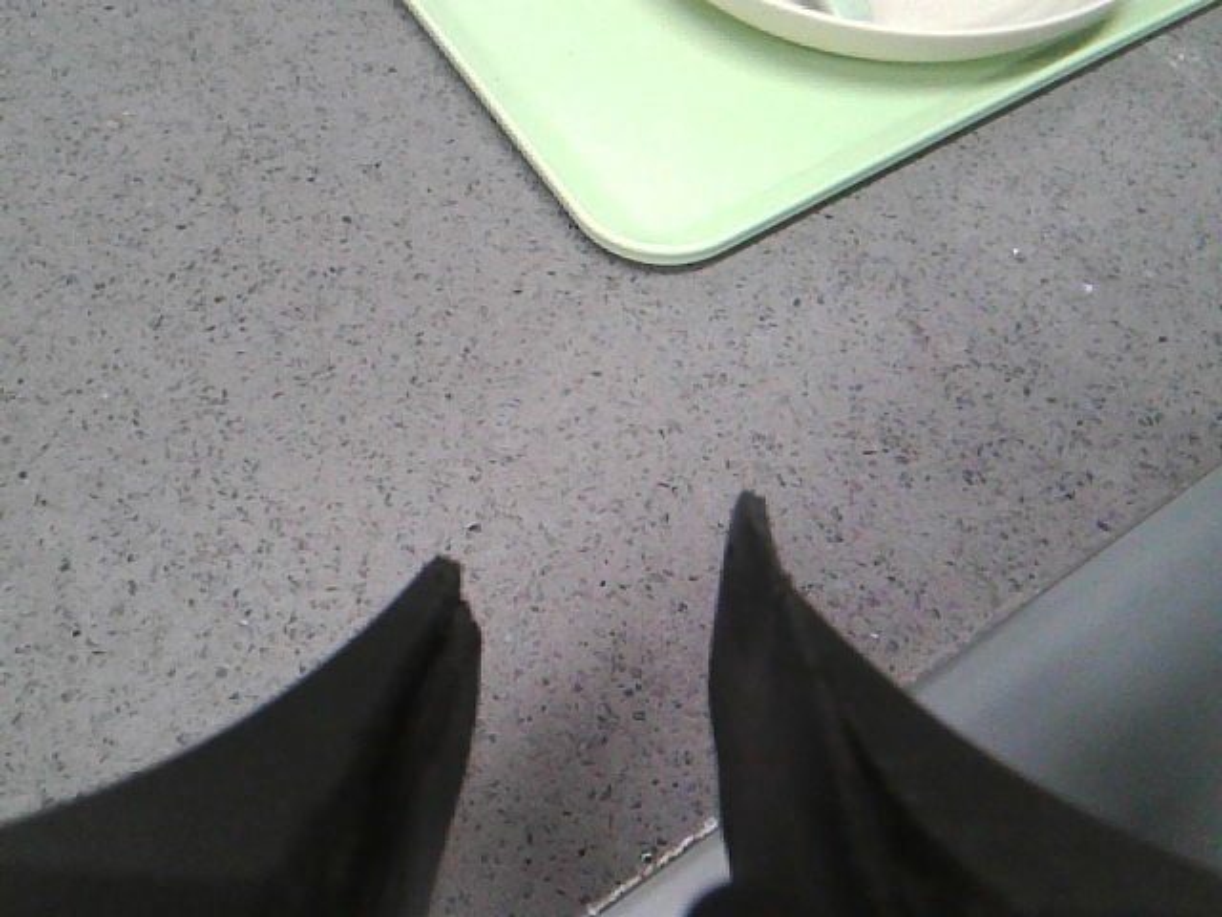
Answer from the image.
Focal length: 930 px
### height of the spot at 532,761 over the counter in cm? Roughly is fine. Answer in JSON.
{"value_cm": 0}

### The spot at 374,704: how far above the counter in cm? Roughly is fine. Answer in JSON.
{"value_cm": 16}

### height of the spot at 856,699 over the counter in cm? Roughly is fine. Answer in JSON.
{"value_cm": 15}

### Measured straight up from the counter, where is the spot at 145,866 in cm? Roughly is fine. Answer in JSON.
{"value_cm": 18}

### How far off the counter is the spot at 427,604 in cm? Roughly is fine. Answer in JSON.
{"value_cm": 14}

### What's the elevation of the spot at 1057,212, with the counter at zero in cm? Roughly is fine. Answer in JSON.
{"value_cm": 0}

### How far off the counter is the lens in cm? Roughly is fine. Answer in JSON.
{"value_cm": 24}

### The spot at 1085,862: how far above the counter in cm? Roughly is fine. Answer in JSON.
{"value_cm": 17}

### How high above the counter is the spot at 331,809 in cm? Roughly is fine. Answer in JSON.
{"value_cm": 17}

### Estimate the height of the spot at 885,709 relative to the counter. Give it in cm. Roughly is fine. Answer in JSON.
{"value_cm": 16}

